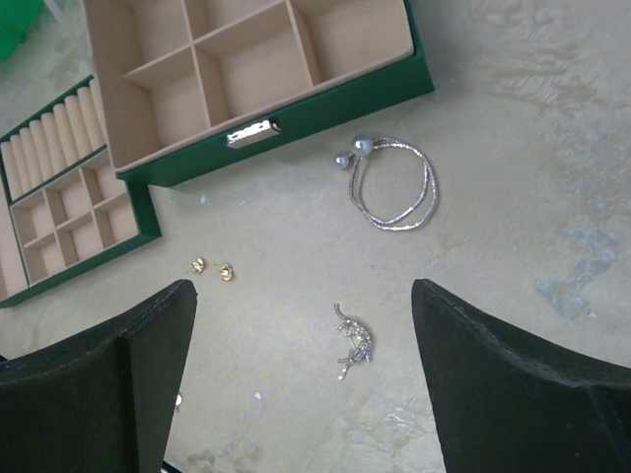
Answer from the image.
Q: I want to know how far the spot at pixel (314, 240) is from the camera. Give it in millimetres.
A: Approx. 320 mm.
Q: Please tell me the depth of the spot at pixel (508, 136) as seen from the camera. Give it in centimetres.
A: Approx. 27.4 cm.
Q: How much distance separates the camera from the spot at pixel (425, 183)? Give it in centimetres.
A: Approx. 29.1 cm.
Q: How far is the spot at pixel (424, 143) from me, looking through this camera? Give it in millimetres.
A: Approx. 293 mm.
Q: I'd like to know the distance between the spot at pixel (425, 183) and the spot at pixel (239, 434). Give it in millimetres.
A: Approx. 244 mm.
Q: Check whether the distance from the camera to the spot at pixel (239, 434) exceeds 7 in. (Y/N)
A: Y.
